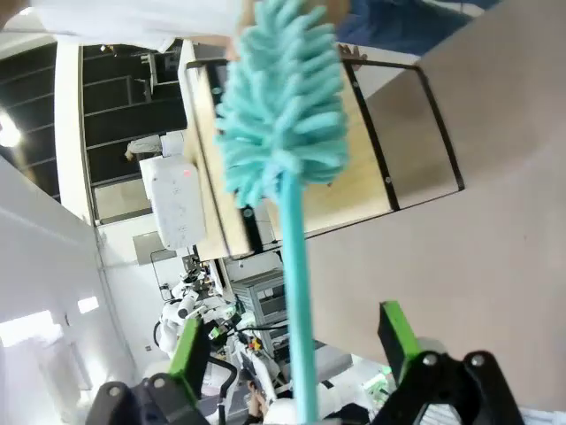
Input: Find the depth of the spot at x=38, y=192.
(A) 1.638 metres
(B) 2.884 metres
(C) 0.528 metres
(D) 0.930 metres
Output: (B)
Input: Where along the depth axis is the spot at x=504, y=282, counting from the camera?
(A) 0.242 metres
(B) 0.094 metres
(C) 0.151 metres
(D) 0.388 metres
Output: (D)
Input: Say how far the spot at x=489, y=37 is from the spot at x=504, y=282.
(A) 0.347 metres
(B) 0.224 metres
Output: (A)
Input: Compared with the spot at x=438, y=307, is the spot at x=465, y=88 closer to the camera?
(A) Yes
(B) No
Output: (A)
